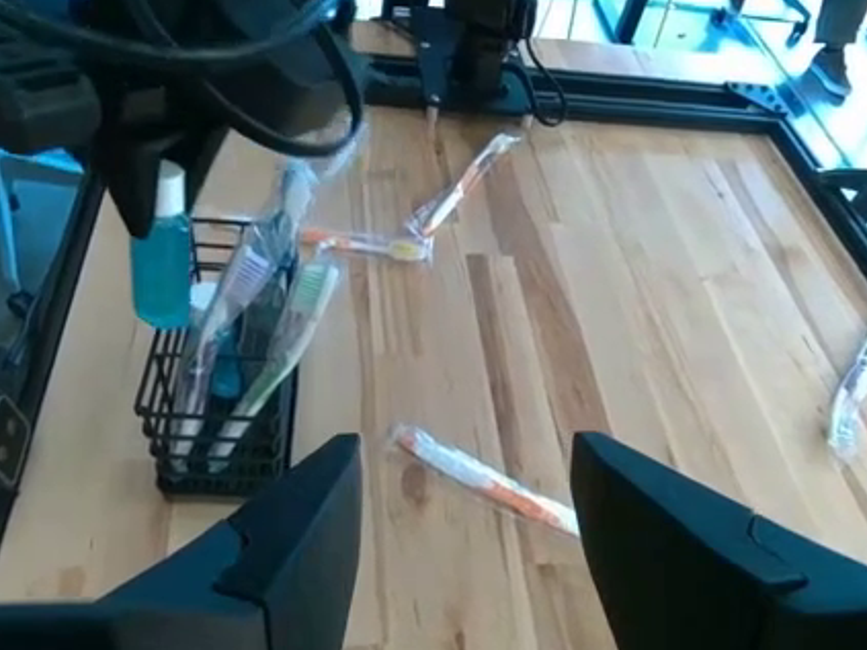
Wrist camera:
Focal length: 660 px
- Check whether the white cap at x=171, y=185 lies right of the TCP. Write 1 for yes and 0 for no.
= 0
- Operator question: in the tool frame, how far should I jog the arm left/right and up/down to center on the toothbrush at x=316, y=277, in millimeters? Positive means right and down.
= [-57, 26]
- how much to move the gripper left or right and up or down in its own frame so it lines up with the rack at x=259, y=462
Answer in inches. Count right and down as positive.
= [-4, 6]
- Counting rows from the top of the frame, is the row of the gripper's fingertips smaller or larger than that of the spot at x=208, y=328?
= larger
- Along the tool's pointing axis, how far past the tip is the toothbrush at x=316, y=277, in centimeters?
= 21
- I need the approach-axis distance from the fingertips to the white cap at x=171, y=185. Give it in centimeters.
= 23
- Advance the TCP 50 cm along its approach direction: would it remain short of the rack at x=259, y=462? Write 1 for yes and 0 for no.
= 0
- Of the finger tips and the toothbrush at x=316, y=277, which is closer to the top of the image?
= the toothbrush at x=316, y=277
